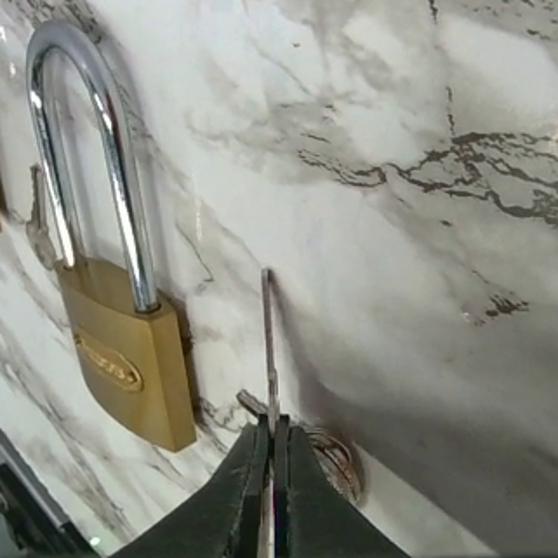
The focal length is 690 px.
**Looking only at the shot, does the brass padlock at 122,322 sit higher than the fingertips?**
Yes

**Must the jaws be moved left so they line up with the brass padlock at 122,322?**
Yes

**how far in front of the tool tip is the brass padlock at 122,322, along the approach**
0.044 metres

